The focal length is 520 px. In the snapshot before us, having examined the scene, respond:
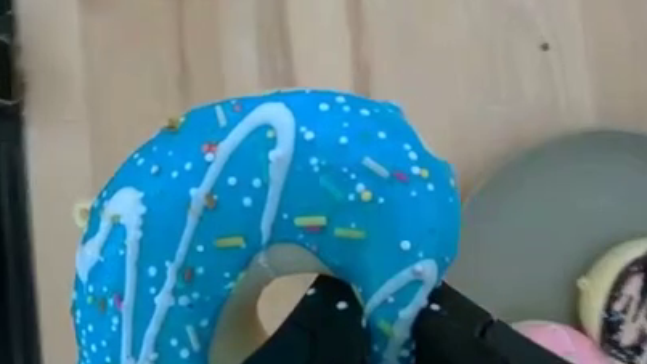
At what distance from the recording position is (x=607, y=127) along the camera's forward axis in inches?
12.72

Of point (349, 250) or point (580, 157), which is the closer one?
point (349, 250)

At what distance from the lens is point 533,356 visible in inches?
2.52

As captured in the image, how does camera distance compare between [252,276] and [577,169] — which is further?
[577,169]

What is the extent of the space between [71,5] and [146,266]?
0.316 m

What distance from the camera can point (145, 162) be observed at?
0.312 ft

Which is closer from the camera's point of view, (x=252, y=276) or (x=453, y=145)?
(x=252, y=276)

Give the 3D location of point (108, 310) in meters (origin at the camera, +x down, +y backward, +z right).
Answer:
(0.023, -0.094, -0.039)

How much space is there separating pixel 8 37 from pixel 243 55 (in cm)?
15.7

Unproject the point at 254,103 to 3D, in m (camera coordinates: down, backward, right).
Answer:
(-0.014, -0.093, -0.012)

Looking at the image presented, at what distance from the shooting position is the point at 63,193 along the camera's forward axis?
34.0cm

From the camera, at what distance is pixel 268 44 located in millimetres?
336

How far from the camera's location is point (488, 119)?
1.076ft

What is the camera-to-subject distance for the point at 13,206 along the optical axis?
0.341 m

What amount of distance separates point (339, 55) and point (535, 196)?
0.151 m

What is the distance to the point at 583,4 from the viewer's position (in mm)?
327

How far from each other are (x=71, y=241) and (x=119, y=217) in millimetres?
278

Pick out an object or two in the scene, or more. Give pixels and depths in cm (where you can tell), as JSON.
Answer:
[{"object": "large blue donut", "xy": [272, 241], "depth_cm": 8.9}, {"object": "ring wall", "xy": [392, 271]}]
